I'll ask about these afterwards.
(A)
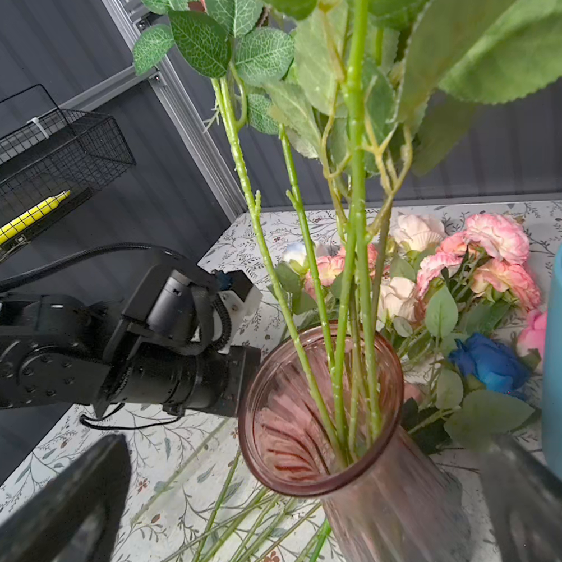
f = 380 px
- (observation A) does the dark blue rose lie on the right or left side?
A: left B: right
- B
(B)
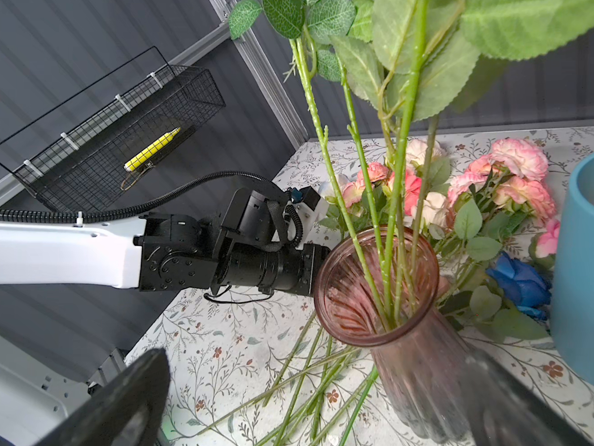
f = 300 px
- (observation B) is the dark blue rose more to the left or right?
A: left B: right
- B
